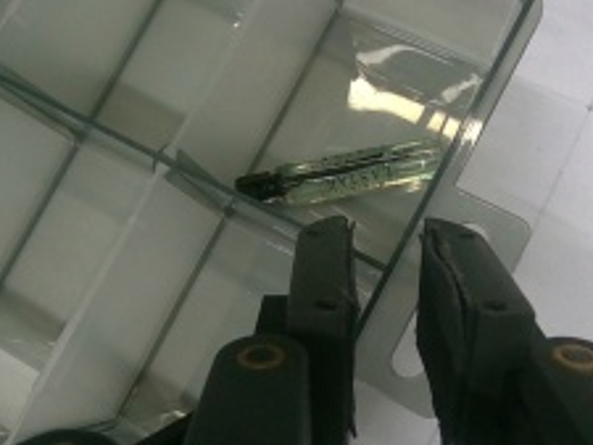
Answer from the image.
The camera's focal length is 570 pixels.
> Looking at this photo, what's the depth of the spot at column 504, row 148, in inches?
6
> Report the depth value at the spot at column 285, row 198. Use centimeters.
15
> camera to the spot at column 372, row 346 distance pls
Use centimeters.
9
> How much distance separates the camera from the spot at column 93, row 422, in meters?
0.14
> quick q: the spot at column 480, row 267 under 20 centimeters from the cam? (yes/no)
Yes
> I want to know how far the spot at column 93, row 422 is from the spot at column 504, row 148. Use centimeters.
12
